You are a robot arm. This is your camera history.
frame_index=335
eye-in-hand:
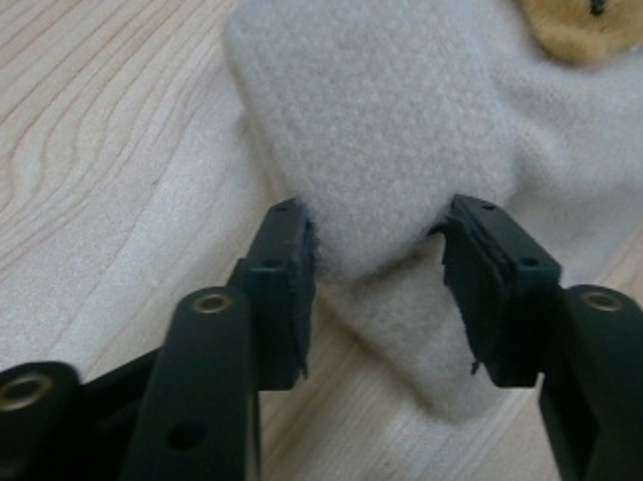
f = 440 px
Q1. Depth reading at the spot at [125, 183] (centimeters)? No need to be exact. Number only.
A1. 12

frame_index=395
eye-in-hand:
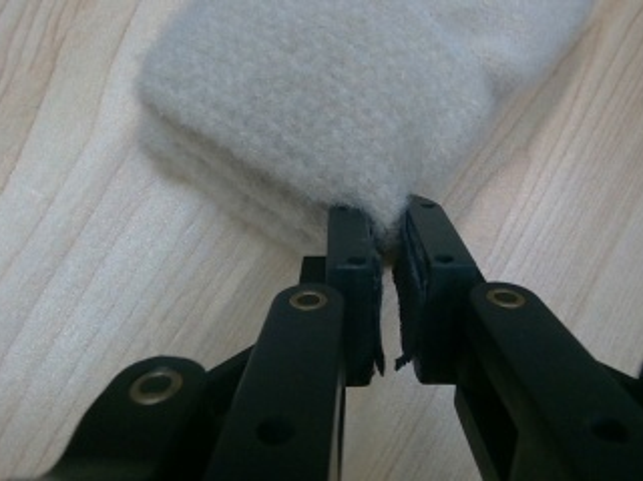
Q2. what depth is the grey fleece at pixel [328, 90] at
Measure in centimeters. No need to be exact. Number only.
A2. 10

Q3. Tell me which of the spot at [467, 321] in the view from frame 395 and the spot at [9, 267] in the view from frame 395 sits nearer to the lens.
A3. spot at [467, 321] in the view from frame 395

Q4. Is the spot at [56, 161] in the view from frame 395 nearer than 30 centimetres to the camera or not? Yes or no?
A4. Yes.

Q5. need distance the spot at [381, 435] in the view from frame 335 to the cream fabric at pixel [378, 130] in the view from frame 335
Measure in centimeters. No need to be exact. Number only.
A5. 8

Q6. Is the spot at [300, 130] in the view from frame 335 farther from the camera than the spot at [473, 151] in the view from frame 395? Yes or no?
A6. No.

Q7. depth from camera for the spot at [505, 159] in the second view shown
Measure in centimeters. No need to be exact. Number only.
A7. 13

